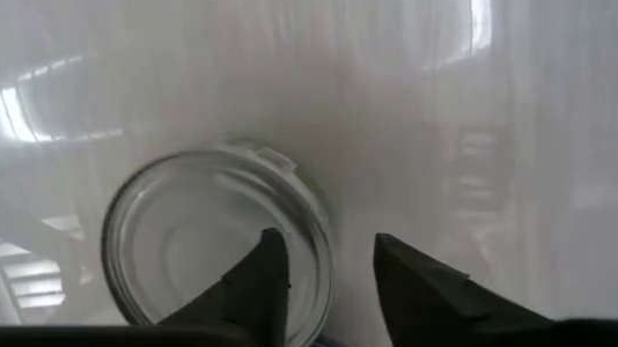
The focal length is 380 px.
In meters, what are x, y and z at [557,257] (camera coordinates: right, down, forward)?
(0.097, 0.033, 0.148)

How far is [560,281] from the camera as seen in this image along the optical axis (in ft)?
0.49

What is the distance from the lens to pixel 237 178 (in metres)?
0.12

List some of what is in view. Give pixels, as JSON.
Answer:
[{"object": "silver-lidded tin", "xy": [215, 245]}]

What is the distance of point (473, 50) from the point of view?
0.14m

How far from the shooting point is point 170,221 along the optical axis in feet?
0.43

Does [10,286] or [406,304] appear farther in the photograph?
[10,286]

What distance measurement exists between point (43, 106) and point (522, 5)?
0.656ft

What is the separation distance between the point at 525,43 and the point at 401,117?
0.05m

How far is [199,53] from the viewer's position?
15.0cm

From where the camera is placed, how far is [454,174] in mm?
146

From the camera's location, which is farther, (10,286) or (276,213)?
(10,286)

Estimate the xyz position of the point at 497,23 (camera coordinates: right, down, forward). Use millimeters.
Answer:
(65, -52, 132)

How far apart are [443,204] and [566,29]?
2.86 inches

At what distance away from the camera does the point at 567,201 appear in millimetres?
143

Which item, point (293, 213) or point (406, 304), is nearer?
point (406, 304)

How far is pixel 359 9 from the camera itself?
0.14 meters

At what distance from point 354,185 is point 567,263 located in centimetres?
8.8
